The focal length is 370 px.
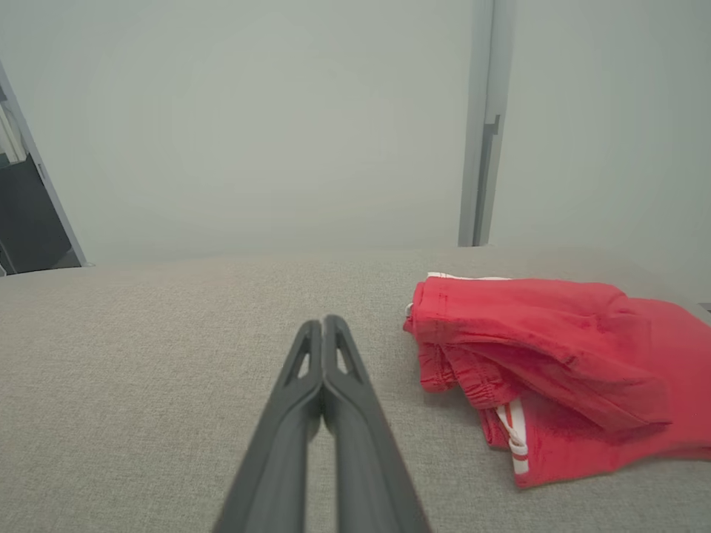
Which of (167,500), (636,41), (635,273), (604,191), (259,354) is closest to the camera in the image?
(167,500)

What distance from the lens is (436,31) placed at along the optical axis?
0.688m

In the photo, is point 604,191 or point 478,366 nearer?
point 478,366

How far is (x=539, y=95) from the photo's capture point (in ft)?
2.379

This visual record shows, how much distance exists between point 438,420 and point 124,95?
87.1 cm

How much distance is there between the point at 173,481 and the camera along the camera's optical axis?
0.709ft

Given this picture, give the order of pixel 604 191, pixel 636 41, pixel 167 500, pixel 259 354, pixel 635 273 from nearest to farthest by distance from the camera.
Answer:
1. pixel 167 500
2. pixel 259 354
3. pixel 635 273
4. pixel 636 41
5. pixel 604 191

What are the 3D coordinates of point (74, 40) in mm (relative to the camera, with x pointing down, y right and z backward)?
(-459, -566, -702)

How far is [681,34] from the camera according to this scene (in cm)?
67.1

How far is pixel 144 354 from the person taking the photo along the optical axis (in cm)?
32.4

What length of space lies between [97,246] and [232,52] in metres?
0.608

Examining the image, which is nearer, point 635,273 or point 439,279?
point 439,279

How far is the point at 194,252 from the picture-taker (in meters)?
0.900

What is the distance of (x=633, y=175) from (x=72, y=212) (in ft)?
4.170

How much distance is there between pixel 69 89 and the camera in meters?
0.742

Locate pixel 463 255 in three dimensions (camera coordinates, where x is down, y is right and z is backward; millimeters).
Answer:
(-13, 141, -504)

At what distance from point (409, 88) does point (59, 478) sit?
763 mm

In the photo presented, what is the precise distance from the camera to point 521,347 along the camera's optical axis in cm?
22.1

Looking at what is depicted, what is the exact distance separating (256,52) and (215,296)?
0.529 meters

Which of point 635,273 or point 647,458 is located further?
point 635,273

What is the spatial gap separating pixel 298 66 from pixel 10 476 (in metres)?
0.740

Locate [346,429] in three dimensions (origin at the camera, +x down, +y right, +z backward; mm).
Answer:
(31, -2, -68)

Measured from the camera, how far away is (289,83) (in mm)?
730
